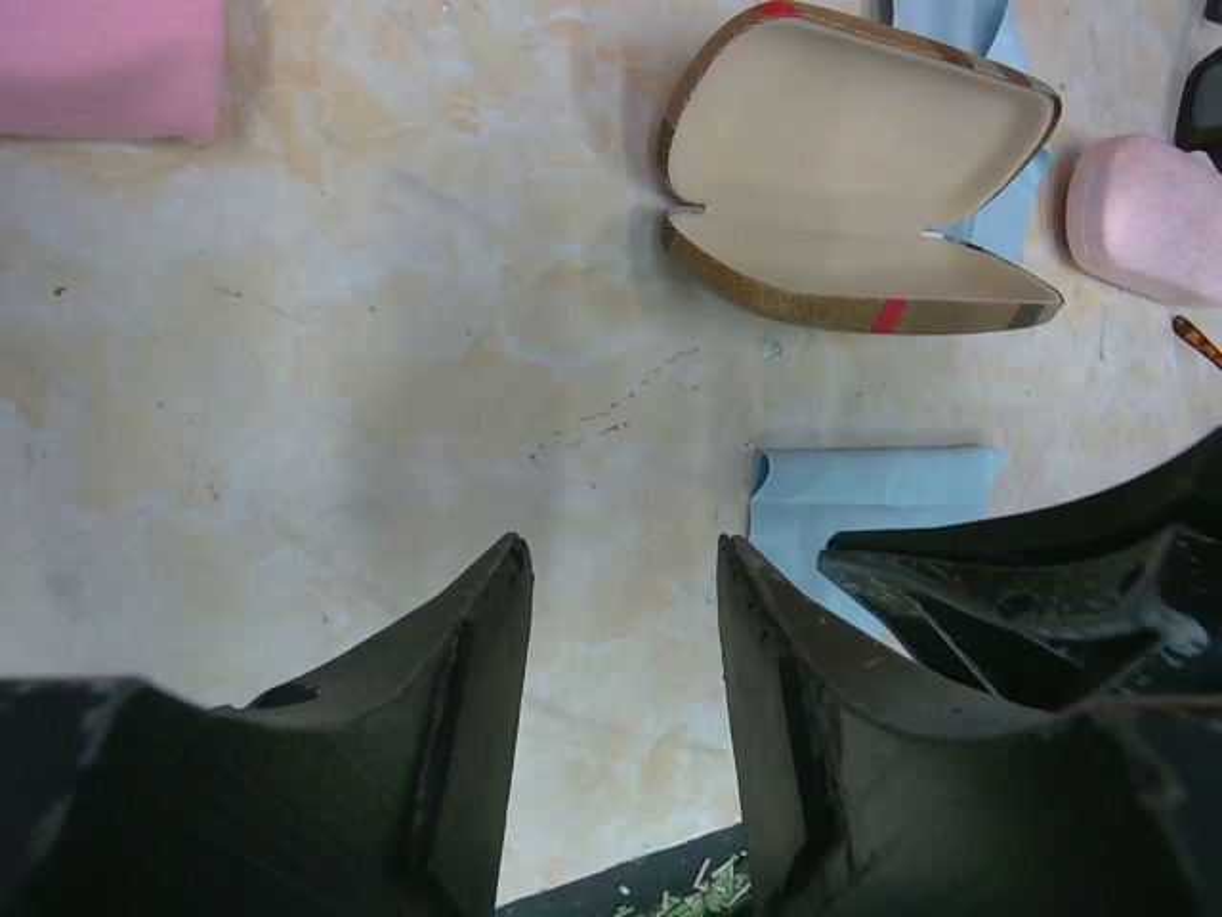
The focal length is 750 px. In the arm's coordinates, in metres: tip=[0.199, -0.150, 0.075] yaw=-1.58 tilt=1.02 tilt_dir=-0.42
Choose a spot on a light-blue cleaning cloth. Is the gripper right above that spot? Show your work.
Light-blue cleaning cloth: at (978, 27)
Spot straight below the gripper: (499, 536)
Error right in the image ≈ 0.212 m
Error up in the image ≈ 0.206 m
Image right, in the arm's axes = (cos(yaw), sin(yaw)) = (cos(-1.58), sin(-1.58)) = (-0.009, -1.000)
Image up, in the arm's axes = (-sin(yaw), cos(yaw)) = (1.000, -0.009)
Move = error right · image right + error up · image up = 0.212 · (-0.009, -1.000) + 0.206 · (1.000, -0.009) = (0.204, -0.214) m
New position = tip + move = (0.199, -0.150) + (0.204, -0.214) = (0.403, -0.364) m
Length of the move = √(0.204² + (-0.214)²) = 0.296 m
Lined up (within 0.02 m)? 0.296 ≥ 0.02, so no
